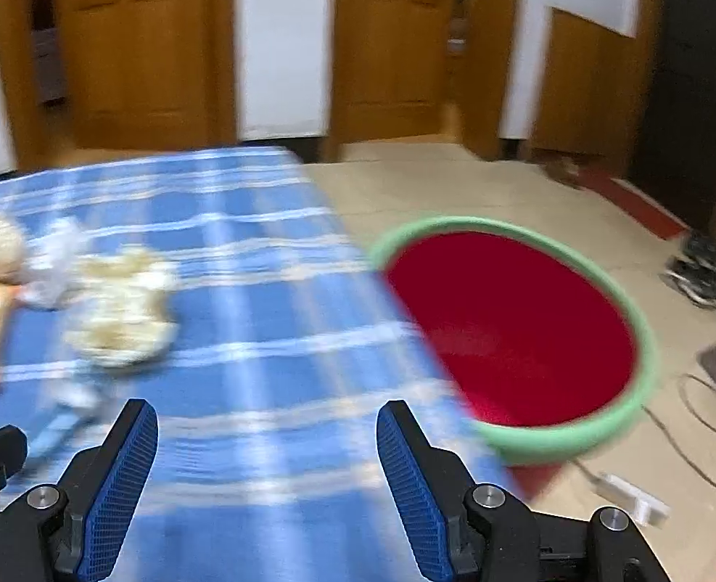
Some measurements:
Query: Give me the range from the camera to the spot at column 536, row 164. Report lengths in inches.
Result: Approx. 91.8 inches
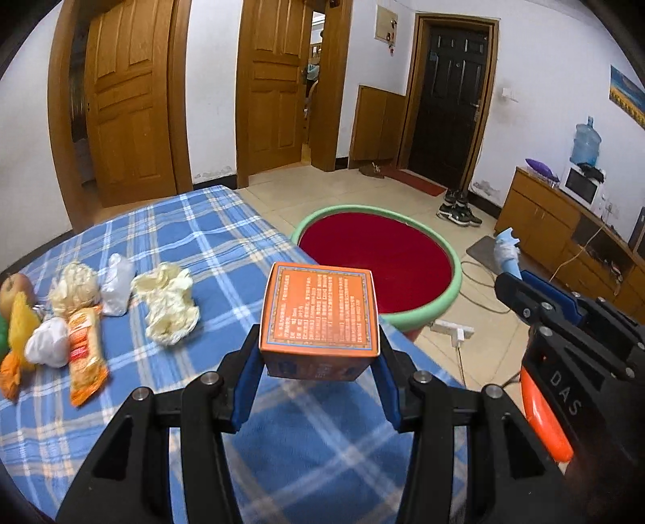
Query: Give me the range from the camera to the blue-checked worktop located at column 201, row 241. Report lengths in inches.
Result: Approx. 11.5 inches
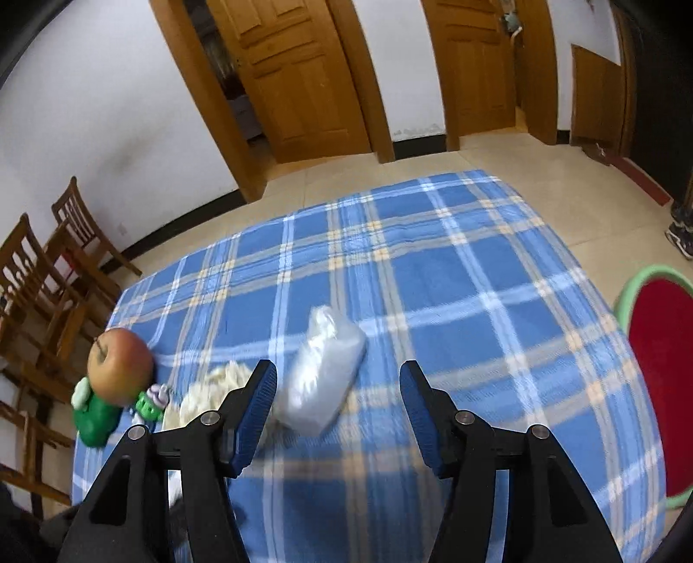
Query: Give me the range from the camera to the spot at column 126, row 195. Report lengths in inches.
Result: Approx. 54.0 inches
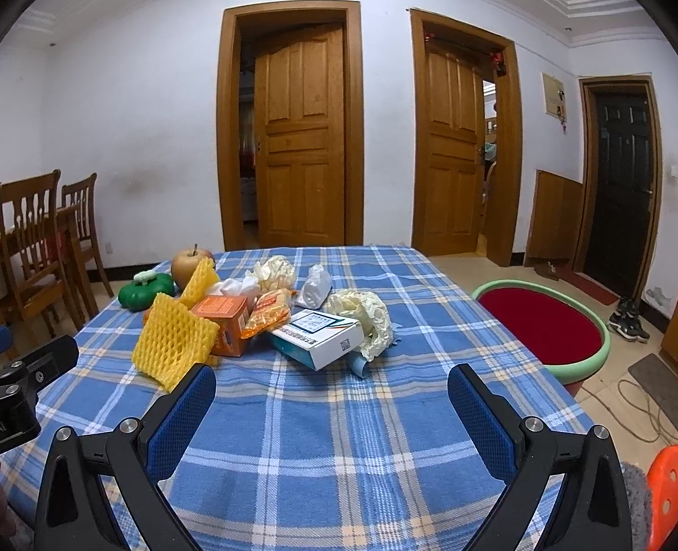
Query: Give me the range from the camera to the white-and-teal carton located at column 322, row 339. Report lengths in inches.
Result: Approx. 7.7 inches
